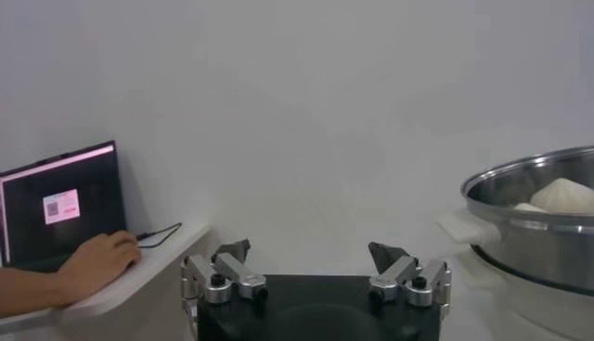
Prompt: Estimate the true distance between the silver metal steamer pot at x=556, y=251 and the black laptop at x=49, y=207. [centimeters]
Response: 96.0cm

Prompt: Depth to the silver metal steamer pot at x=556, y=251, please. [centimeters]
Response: 27.5cm

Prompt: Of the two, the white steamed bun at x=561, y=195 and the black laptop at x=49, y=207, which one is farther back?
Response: the black laptop

